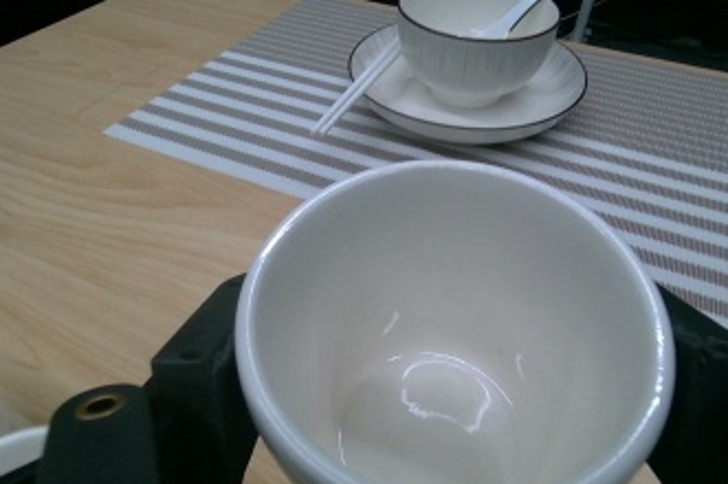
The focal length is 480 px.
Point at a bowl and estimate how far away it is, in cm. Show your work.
Position in the image: (473, 69)
Endpoints: (403, 53), (546, 53)
Size in the image = 546 - 403 = 143 px
Actual size ≈ 9.9 cm
Depth = focal length * actual size / size in the image = 480 * 9.9 / 143 = 33.2 cm
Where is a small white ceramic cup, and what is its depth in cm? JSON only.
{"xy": [454, 335], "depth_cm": 11.9}
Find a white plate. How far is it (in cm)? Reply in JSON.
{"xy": [456, 126], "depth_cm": 31.7}
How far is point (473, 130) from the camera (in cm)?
31.8
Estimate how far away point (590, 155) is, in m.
0.349
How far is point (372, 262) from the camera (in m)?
0.100
